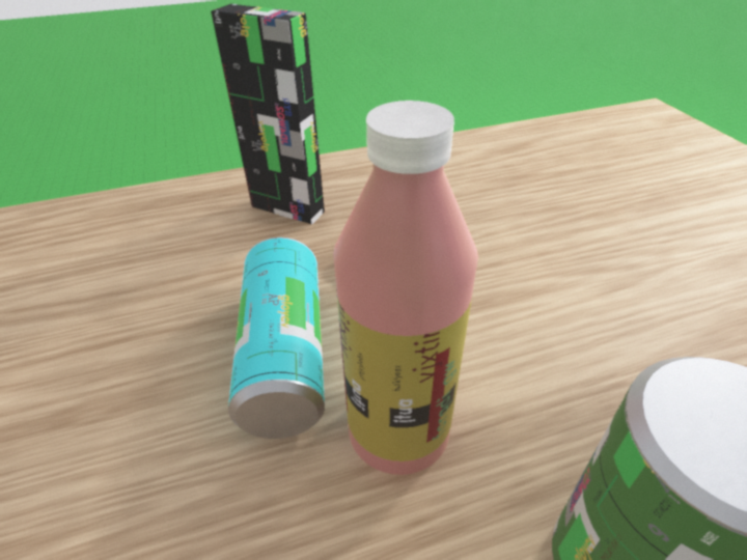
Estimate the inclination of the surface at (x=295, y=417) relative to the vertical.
0 deg
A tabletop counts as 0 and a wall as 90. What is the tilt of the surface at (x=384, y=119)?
0 deg
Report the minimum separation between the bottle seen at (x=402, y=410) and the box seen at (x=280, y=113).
19.0 cm
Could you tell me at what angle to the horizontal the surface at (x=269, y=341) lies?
3 deg
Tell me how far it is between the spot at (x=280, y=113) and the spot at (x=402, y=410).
26.4 cm
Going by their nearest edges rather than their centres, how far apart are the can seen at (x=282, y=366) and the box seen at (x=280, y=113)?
8.3 cm
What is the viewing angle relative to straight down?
48 deg
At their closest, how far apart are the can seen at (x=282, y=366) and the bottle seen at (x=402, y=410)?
1.2 cm
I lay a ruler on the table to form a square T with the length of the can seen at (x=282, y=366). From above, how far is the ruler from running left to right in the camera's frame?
6 deg
